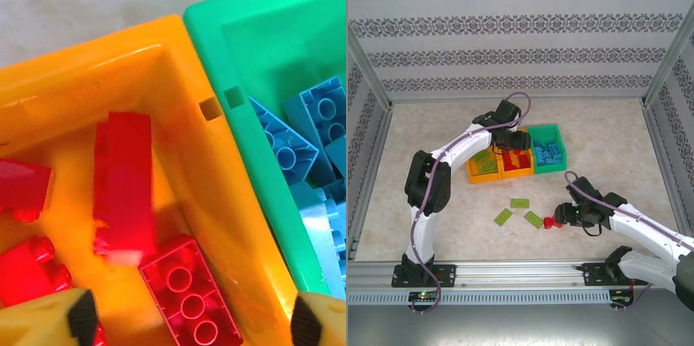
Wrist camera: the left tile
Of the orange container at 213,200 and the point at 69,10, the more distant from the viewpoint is the point at 69,10.
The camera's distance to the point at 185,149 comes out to 14 cm.
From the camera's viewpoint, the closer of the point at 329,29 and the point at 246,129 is the point at 246,129.
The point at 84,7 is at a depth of 19 cm.
